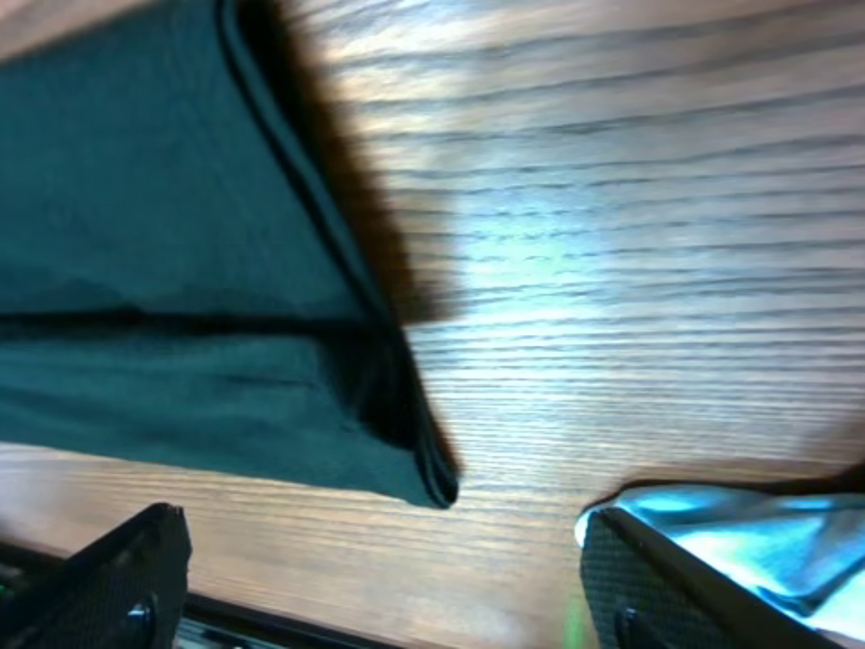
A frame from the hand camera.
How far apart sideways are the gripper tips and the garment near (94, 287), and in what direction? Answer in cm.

Around 11.0 cm left.

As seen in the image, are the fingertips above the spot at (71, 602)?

Yes.

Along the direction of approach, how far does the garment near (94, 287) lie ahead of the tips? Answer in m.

0.132 m in the pointing direction.

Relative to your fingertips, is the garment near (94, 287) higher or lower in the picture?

The garment near (94, 287) is higher in the picture.

